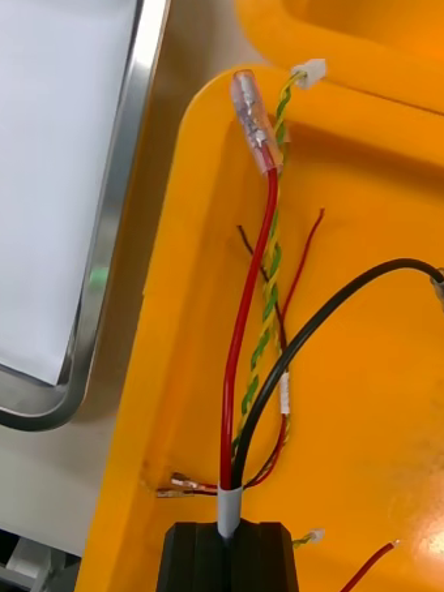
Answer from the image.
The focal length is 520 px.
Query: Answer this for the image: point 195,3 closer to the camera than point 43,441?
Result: Yep.
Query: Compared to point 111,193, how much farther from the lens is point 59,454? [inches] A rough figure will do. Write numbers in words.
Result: Four inches.
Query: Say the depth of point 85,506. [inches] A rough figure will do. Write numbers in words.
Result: Thirteen inches.
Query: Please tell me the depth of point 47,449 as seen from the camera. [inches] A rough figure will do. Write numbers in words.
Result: Thirteen inches.
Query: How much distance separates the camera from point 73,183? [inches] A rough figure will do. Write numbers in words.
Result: Ten inches.
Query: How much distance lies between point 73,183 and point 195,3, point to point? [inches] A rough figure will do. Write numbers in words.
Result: Four inches.
